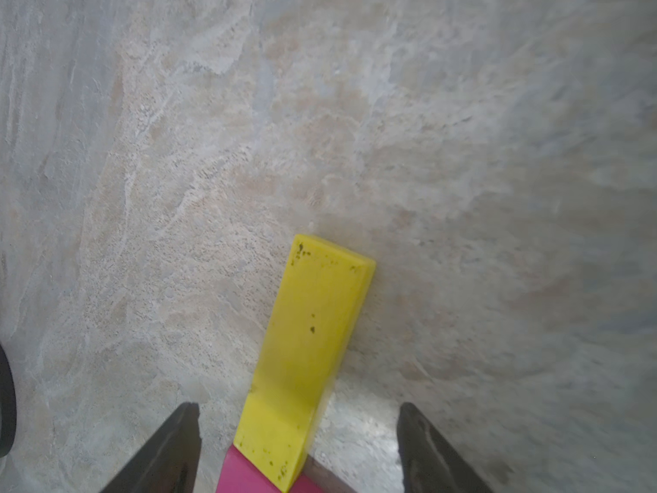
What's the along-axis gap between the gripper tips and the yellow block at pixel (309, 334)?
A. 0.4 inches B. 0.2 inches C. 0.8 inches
C
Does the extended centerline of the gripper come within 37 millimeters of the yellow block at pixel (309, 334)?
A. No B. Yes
B
